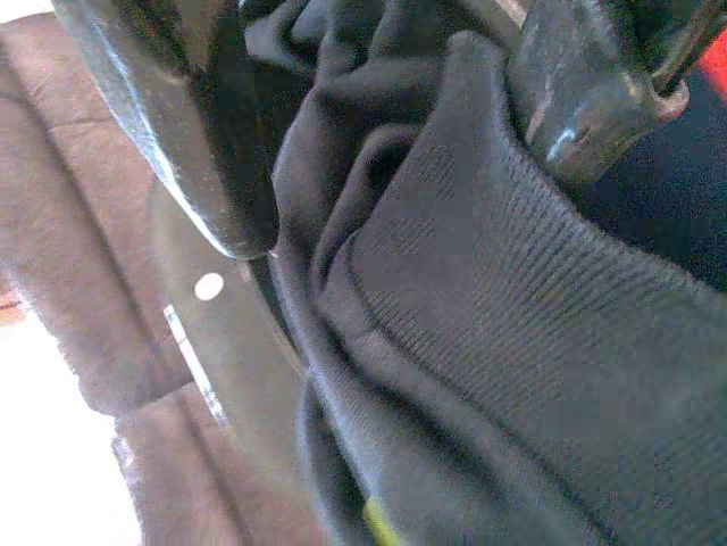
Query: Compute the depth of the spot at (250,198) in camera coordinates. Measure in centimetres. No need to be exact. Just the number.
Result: 8
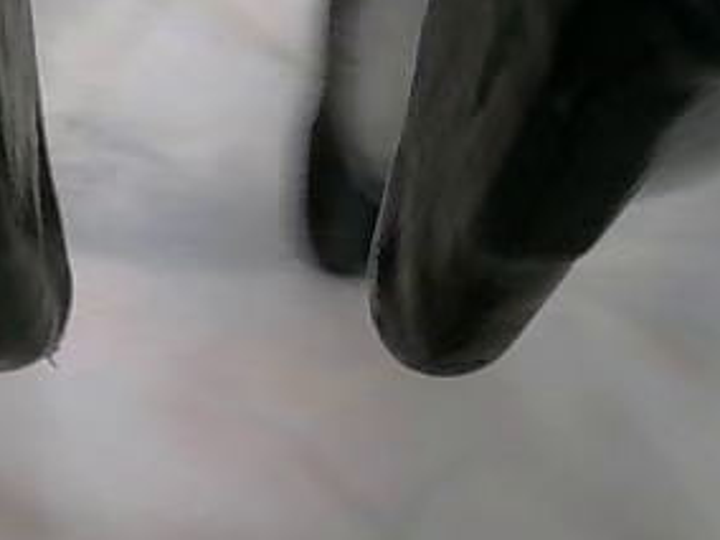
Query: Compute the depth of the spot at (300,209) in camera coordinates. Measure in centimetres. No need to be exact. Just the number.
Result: 62
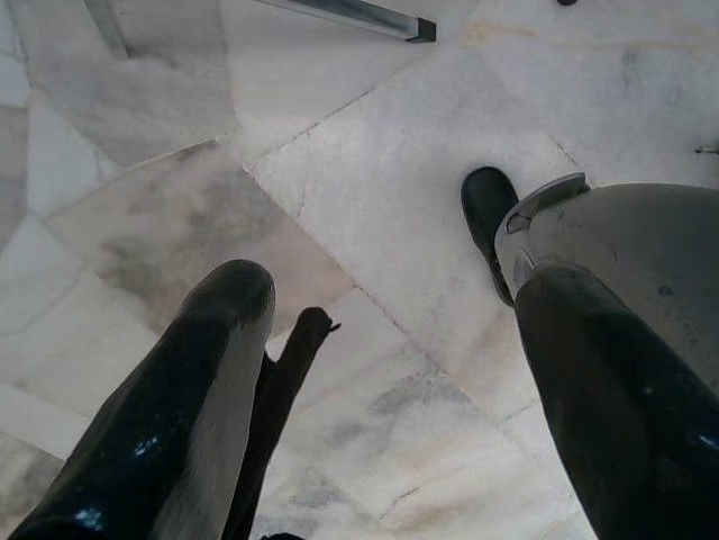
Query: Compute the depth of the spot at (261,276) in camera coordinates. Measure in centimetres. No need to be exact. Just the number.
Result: 10
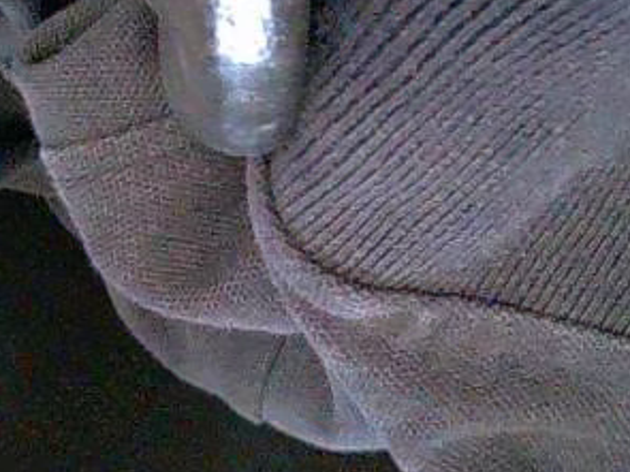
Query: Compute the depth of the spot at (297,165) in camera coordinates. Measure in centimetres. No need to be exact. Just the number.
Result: 8
